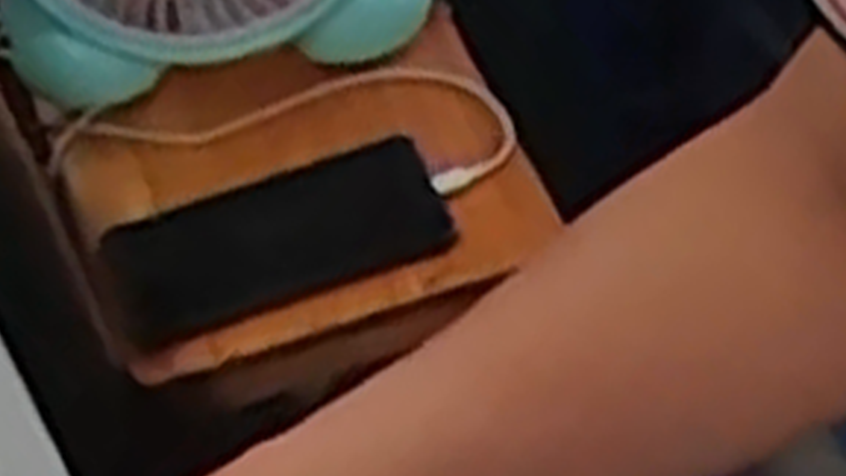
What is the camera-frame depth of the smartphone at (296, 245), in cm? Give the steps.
Edge pixels: (109, 299), (432, 186)
True span across the view: about 17.2 cm
Span in pixels = sqrt((432 - 109)^2 + (299 - 186)^2) = 342 px
Focal length: about 1930 px
Depth = focal length * true span / span in pixels = 1930 * 17.2 / 342 = 97.1 cm
